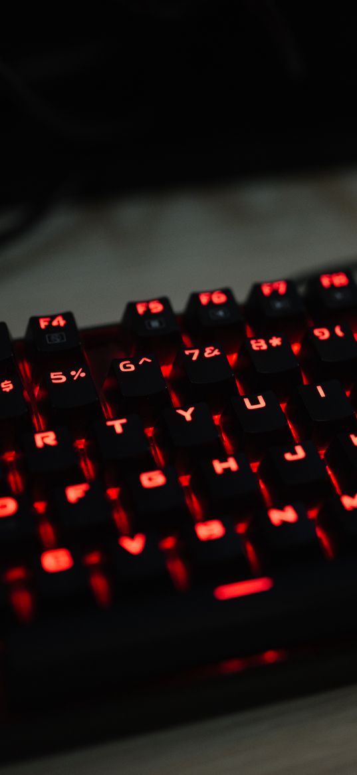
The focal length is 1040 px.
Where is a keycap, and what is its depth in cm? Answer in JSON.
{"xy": [284, 536], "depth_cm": 24.8}
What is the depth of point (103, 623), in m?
0.236
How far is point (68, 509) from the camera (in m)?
0.246
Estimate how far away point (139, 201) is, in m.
0.370
